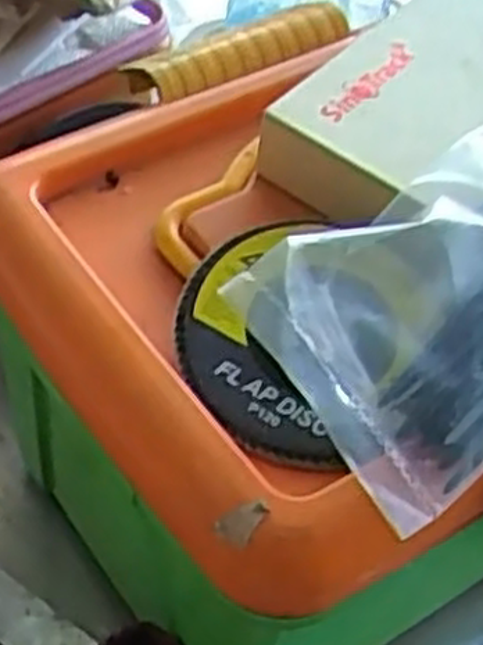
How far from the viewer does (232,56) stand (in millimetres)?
436

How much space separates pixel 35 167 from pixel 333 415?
0.513ft

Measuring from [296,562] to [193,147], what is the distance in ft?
0.611

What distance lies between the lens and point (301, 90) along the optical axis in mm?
392

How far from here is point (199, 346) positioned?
1.143 feet

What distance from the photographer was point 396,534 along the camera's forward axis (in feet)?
0.992

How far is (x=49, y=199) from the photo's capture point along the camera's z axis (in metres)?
0.391

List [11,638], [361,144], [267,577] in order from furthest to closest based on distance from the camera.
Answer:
[11,638]
[361,144]
[267,577]

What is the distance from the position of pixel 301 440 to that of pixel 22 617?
0.669ft

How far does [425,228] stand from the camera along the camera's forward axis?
1.134 feet

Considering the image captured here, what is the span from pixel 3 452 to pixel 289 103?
0.249 m

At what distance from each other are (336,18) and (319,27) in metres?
0.012

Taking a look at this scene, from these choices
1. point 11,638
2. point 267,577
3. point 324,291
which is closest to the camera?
point 267,577

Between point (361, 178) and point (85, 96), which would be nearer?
point (361, 178)

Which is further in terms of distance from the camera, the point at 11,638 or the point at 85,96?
the point at 85,96

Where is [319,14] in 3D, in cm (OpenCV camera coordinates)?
(3.4, -13.5, 47.1)

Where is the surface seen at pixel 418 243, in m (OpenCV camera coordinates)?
(0.058, -0.026, 0.347)

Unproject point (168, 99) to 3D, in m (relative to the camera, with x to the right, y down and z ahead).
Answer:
(-0.030, -0.090, 0.431)

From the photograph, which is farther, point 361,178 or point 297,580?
point 361,178

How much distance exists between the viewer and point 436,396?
325mm

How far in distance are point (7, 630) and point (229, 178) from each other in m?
0.229

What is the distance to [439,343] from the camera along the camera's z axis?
0.335 meters

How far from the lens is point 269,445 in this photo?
1.092 ft
